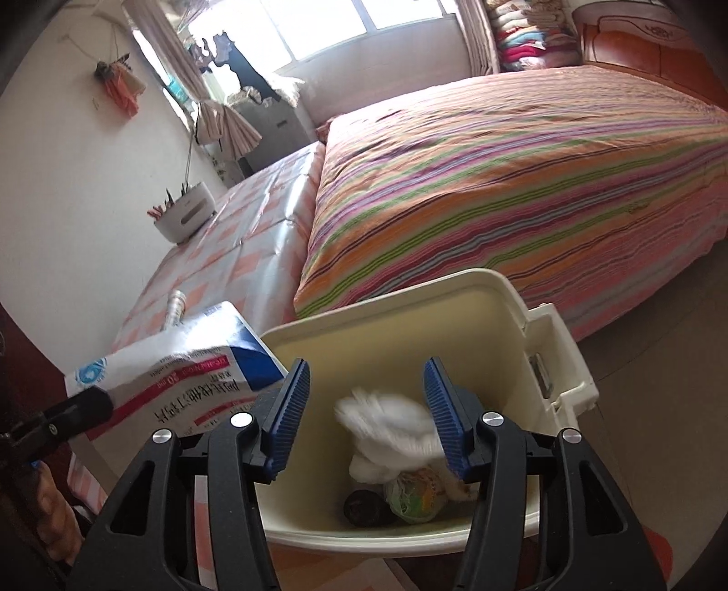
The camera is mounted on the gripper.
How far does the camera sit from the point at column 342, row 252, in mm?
~310 millimetres
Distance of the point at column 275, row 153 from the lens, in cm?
~193.5 centimetres
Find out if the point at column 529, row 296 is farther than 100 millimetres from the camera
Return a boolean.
true
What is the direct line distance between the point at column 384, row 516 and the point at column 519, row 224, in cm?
~34.6 centimetres
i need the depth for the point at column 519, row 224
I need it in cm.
~28.7 centimetres
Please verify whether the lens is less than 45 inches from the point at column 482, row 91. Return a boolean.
true
